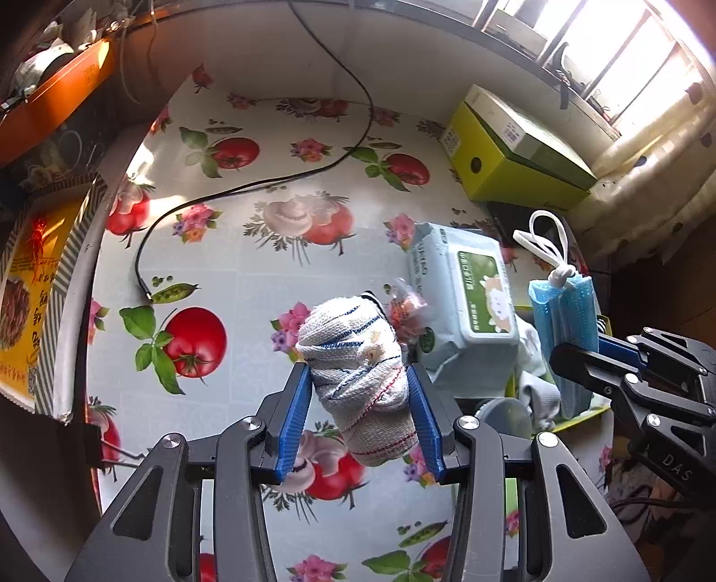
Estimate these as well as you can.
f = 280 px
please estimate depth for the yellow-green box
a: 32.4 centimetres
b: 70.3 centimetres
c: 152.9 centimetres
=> a
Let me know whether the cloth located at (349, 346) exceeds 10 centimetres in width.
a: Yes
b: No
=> b
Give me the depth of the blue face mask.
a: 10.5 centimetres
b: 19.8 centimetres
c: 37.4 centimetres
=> a
